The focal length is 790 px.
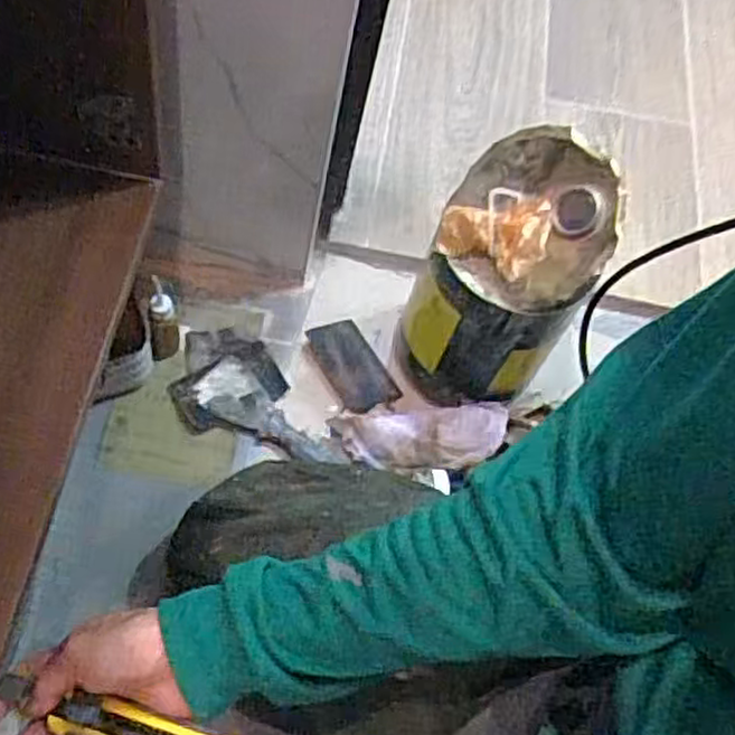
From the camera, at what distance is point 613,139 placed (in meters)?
1.23

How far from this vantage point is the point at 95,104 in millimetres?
620

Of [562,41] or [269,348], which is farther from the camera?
[562,41]

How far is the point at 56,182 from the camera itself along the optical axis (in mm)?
661

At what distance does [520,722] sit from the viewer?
1.553ft

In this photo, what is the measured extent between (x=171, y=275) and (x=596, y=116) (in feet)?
2.24

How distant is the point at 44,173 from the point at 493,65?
0.79 m

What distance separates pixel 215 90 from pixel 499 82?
588 millimetres

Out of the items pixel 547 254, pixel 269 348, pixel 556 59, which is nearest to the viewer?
pixel 547 254

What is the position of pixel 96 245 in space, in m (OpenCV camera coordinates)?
(-0.257, -0.113, 0.713)

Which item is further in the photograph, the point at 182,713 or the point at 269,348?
the point at 269,348

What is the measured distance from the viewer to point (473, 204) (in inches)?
30.19

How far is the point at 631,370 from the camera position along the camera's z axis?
410 mm

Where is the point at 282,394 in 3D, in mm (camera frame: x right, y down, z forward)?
(-102, 33, 885)

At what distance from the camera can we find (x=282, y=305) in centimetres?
94.8

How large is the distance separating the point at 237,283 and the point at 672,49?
83.5 cm

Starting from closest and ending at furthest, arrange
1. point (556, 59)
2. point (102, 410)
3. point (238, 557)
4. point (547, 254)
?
point (238, 557)
point (547, 254)
point (102, 410)
point (556, 59)

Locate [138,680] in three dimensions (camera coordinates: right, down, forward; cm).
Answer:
(-13.8, 18.7, 44.2)

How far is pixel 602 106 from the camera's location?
123.3 cm

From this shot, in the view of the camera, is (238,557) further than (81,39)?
Yes

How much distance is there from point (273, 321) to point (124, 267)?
23.2cm

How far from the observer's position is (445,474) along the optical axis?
2.730ft

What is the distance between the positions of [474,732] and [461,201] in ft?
1.54
